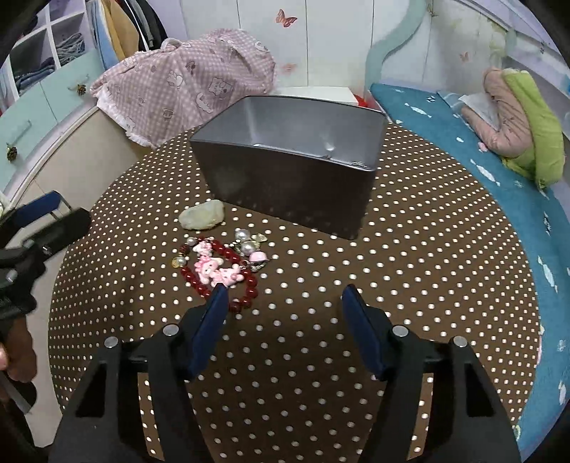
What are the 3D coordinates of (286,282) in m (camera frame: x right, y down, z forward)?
(0.001, 0.035, 0.152)

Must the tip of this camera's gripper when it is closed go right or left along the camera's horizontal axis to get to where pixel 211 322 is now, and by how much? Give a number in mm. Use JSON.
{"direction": "left", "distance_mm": 33}

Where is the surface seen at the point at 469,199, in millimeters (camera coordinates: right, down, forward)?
(205, -37, 180)

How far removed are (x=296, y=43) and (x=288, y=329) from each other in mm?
1464

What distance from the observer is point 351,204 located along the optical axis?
13.6cm

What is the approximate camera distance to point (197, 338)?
0.234 ft

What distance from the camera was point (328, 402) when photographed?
0.332 ft

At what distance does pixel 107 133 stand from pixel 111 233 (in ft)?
2.80

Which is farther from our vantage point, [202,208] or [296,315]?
[202,208]

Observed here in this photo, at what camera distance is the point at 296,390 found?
0.11m

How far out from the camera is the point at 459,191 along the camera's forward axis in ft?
0.61

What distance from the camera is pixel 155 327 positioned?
0.13 m

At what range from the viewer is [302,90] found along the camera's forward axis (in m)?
1.14

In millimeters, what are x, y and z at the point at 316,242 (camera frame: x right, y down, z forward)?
(24, 8, 169)

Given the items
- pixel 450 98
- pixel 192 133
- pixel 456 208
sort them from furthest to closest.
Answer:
pixel 450 98
pixel 192 133
pixel 456 208

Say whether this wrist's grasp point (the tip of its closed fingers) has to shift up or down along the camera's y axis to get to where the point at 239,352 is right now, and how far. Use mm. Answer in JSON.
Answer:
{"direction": "down", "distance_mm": 41}

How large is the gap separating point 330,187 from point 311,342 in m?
0.10

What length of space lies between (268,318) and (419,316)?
0.10m

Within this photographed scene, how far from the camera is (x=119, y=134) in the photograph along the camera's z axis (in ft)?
2.38

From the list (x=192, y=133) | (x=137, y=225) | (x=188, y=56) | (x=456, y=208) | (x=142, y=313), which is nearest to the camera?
(x=142, y=313)

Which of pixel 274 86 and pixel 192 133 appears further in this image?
pixel 274 86

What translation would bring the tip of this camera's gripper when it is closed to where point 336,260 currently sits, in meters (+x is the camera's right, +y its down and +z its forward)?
(0.037, -0.016, 0.029)

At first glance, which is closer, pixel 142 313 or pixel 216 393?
pixel 216 393

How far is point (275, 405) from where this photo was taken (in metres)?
0.10

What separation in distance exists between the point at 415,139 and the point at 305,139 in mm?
166

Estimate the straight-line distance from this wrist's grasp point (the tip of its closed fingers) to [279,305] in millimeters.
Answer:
19

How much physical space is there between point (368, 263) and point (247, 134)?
0.591 feet
